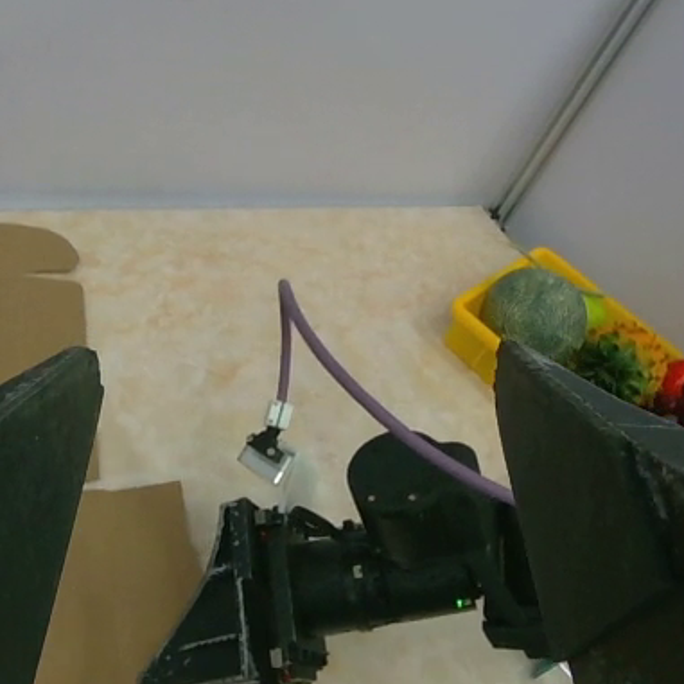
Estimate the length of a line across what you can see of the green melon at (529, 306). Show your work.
Actual size ~ 11.5 cm
Edges: (488, 289), (586, 329)
Size in pixels = sqrt((586 - 488)**2 + (329 - 289)**2) = 106 px
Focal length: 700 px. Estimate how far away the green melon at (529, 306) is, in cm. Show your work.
Depth = focal length * actual size / size in pixels = 700 * 11.5 / 106 = 75.9 cm
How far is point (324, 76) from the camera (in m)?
0.825
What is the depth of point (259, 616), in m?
0.409
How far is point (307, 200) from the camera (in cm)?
96.6
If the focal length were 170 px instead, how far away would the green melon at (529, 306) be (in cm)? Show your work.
Depth = focal length * actual size / size in pixels = 170 * 11.5 / 106 = 18.4 cm
